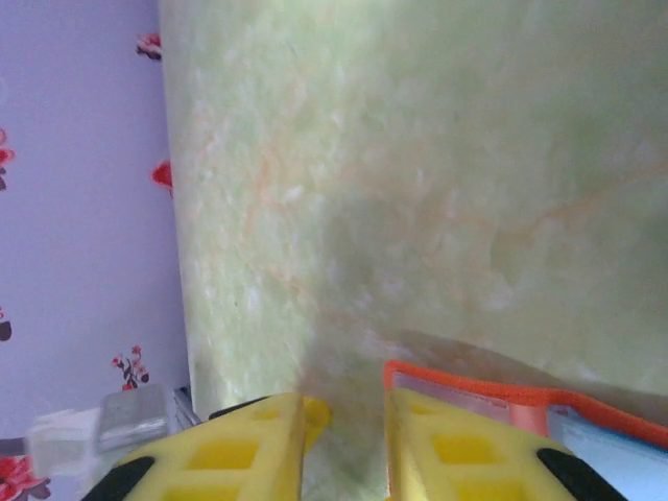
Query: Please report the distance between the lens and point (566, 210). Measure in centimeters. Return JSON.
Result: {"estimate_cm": 12.7}
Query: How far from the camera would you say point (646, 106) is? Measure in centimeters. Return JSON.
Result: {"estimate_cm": 10.7}
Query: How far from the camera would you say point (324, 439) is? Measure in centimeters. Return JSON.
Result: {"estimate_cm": 26.4}
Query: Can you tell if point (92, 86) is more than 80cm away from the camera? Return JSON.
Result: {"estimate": false}
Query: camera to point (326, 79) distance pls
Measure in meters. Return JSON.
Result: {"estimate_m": 0.222}
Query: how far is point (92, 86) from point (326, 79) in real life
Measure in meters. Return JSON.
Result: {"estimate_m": 0.451}
